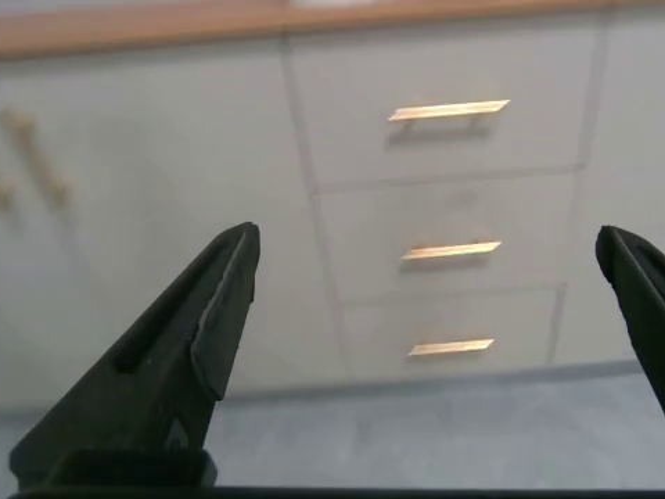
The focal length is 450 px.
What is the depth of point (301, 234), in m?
0.722
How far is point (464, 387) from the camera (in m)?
0.939
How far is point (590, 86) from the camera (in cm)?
59.1
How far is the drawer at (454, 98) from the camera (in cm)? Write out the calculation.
Physical size ~ 37.5 cm
Opposite edges: (303, 109), (586, 89)
Size in pixels = sqrt((586 - 303)**2 + (109 - 89)**2) = 284 px
Depth = focal length * physical size / size in pixels = 450 * 37.5 / 284 = 59.4 cm
